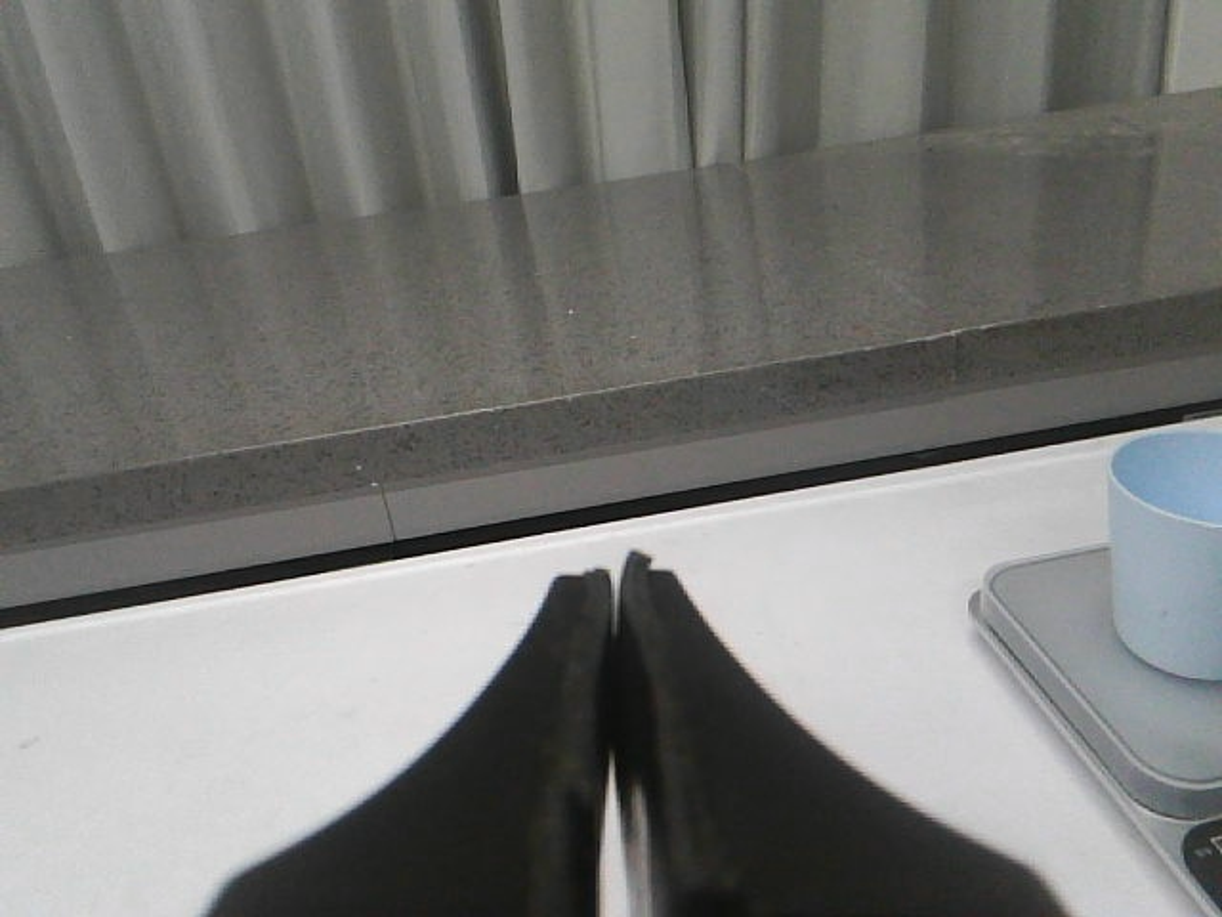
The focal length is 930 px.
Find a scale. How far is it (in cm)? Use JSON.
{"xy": [1142, 726], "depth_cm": 37.0}
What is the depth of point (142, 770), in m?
0.464
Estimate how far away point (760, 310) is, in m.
0.667
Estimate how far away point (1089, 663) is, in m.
0.403
